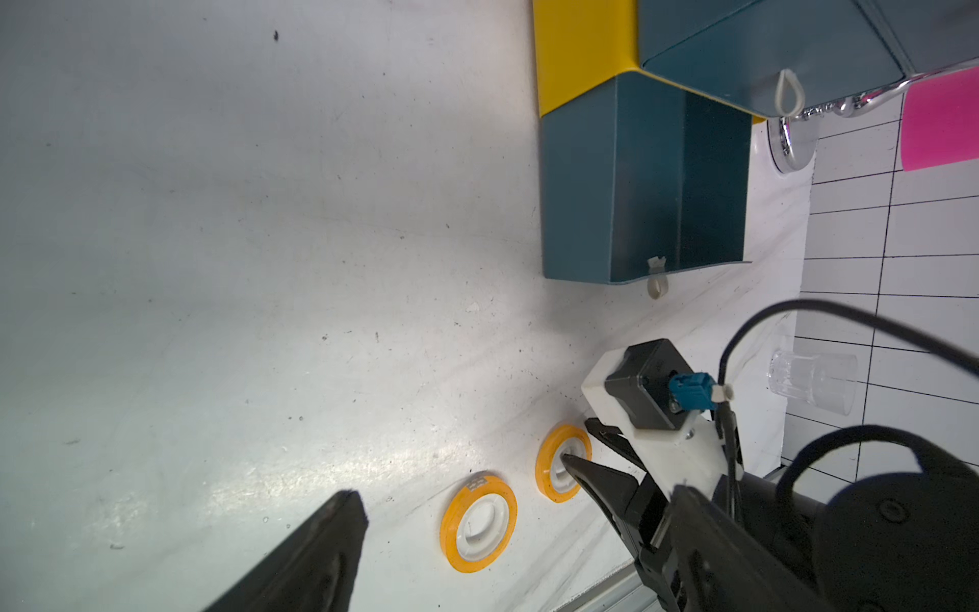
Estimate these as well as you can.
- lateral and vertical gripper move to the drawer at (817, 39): Right 142 millimeters, up 119 millimeters
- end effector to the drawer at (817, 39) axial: 127 millimeters
